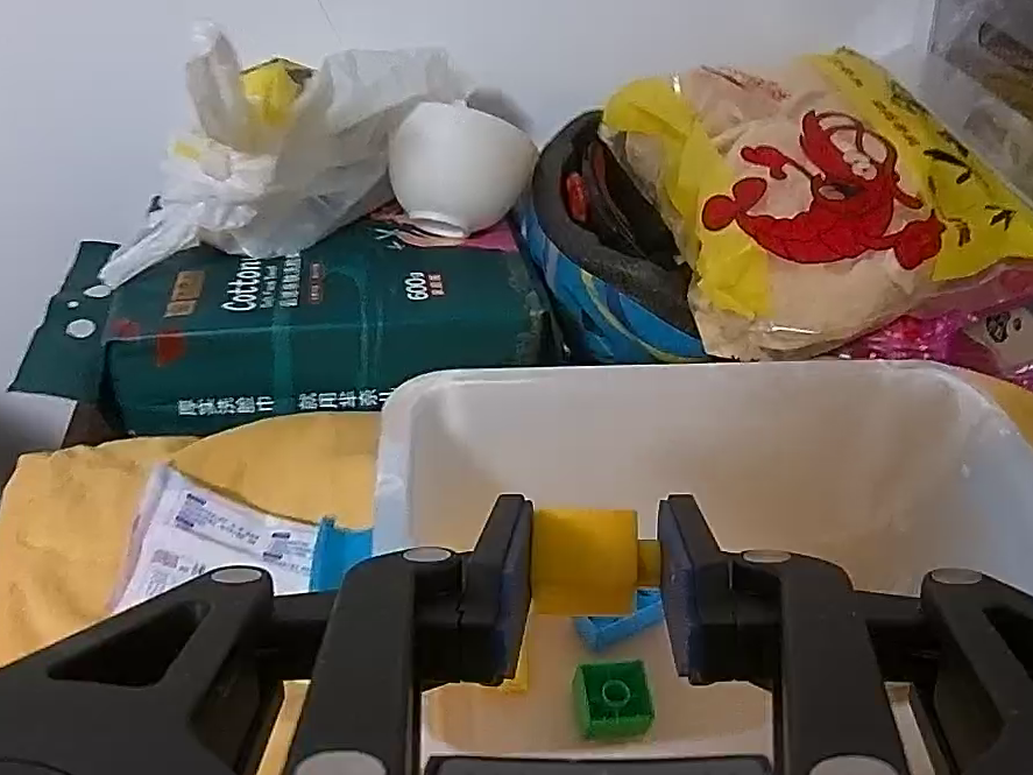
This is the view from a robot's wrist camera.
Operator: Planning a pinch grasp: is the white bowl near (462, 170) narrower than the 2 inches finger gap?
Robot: No
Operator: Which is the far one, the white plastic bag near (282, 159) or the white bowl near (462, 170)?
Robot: The white bowl is the more distant one.
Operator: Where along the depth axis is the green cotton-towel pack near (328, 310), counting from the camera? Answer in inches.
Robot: 18.3 inches, roughly.
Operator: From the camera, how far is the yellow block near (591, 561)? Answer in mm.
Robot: It's roughly 132 millimeters from the lens.
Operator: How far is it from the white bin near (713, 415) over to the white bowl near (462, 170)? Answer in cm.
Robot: About 23.1 centimeters apart.
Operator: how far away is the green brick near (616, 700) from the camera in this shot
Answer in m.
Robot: Around 0.356 meters.
